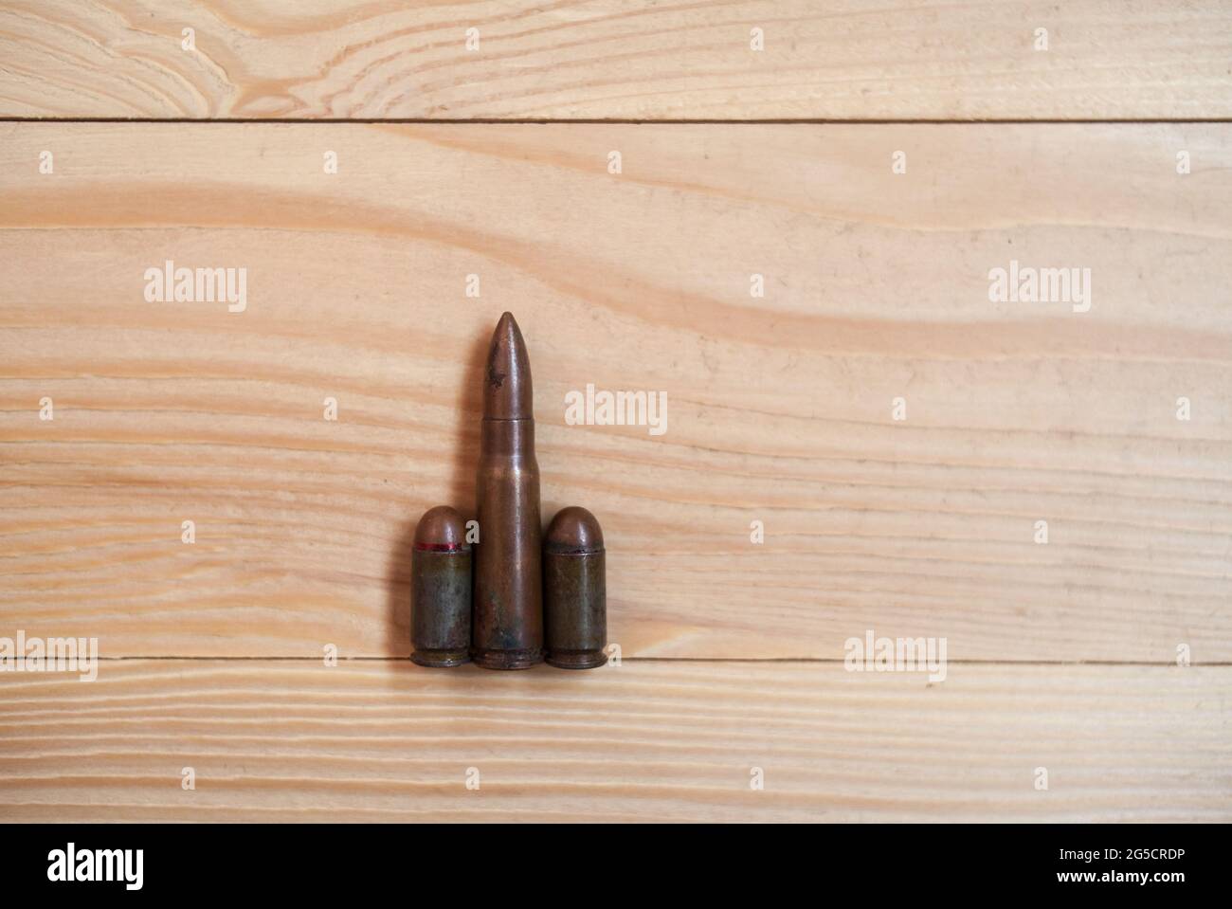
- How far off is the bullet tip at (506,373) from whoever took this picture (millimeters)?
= 203
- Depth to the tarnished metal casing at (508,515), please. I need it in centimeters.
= 20
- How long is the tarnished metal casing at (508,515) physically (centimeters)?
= 6
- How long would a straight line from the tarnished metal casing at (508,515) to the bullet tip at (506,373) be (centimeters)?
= 2
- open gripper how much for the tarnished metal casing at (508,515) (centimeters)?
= 1
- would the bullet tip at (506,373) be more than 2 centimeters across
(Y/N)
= N
